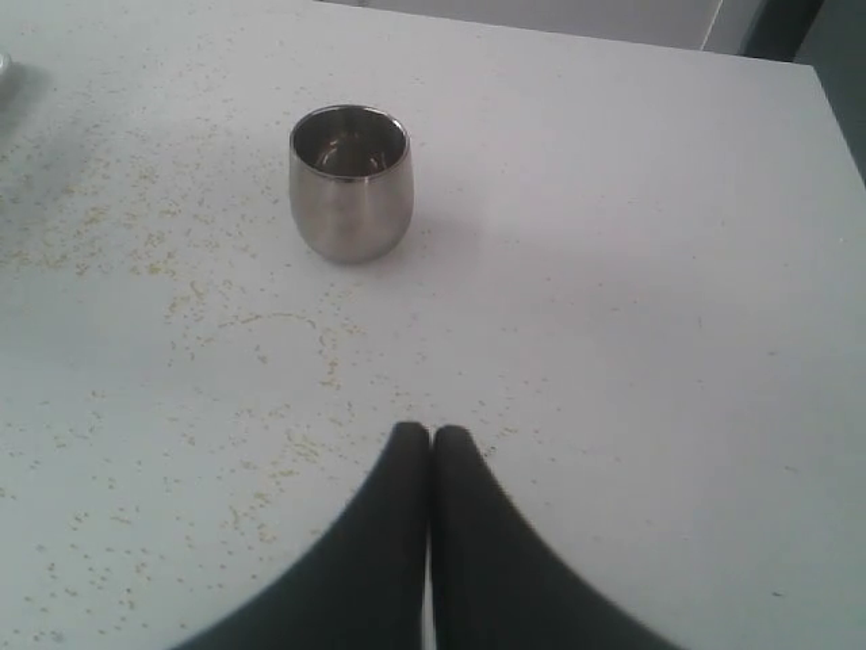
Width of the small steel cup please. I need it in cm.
6.9cm
